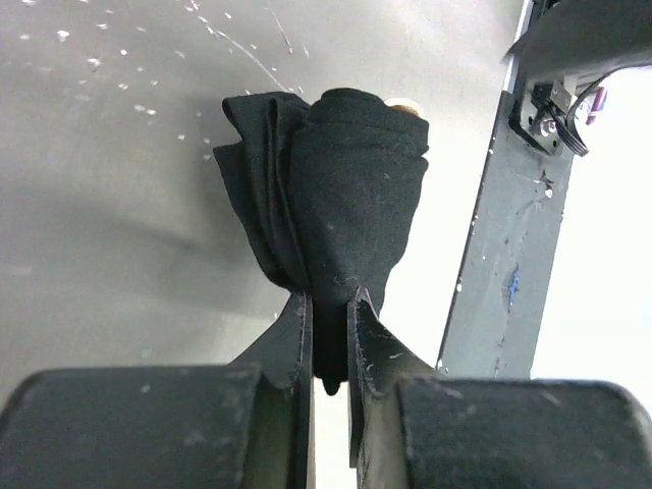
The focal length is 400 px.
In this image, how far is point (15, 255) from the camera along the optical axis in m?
0.133

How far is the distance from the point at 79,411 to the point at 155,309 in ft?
0.456

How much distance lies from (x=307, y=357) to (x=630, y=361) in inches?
20.21

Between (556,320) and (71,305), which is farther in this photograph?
(556,320)

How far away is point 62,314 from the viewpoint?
142 millimetres

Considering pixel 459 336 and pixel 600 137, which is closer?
pixel 459 336

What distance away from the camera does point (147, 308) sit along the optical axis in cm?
15.9

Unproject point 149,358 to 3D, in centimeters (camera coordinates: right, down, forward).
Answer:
(-7.4, 4.6, 16.0)

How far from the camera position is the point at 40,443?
0.100 ft

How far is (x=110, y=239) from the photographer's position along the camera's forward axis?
15.0 centimetres

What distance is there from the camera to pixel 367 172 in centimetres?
12.4

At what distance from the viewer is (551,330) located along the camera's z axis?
346 millimetres

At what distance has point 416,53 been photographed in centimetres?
23.8

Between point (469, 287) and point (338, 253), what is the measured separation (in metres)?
0.187

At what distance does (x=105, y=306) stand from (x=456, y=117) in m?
0.231

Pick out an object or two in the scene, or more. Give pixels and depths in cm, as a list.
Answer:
- underwear [351,183]: 12.2 cm

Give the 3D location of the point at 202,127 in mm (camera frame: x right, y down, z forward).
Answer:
(-54, -49, 167)

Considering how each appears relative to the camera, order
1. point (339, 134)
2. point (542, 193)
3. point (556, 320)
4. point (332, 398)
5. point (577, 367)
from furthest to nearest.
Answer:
point (577, 367) → point (556, 320) → point (542, 193) → point (332, 398) → point (339, 134)
